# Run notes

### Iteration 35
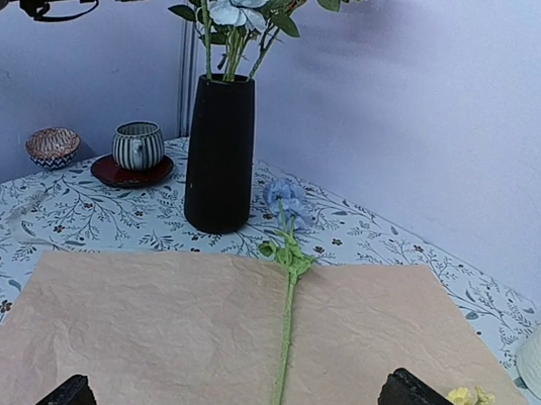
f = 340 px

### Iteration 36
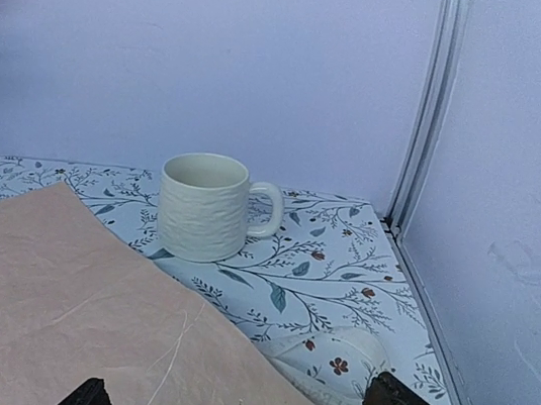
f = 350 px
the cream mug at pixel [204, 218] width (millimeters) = 131
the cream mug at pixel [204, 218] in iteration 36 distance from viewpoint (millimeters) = 324
